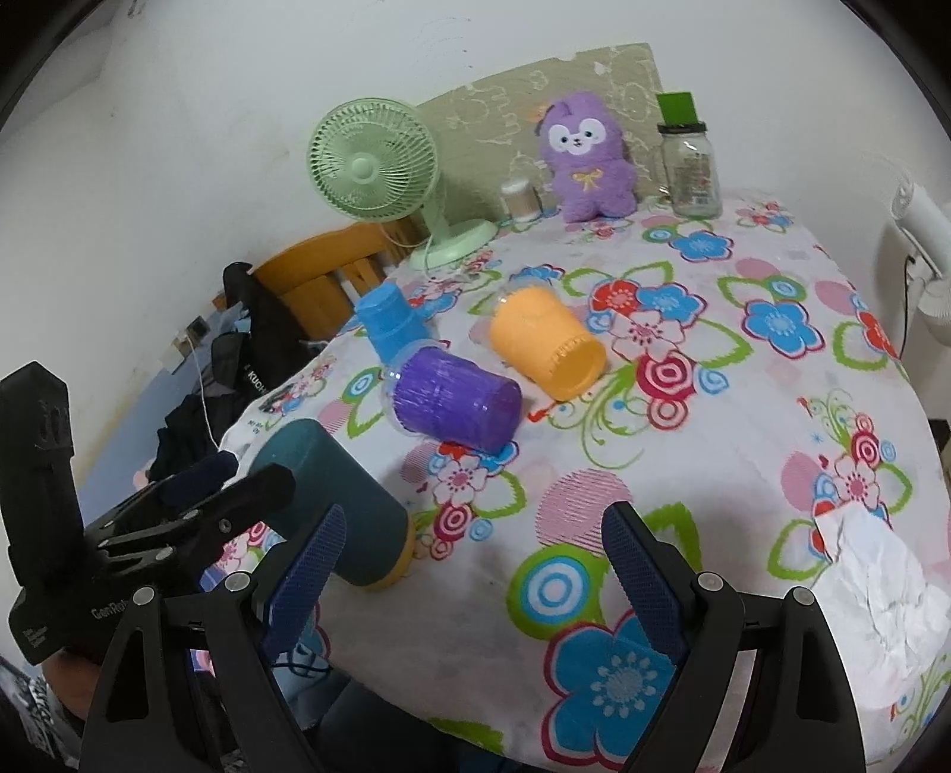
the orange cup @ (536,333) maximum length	9.4 centimetres
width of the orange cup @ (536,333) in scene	5.8 centimetres
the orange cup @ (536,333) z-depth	24.8 centimetres
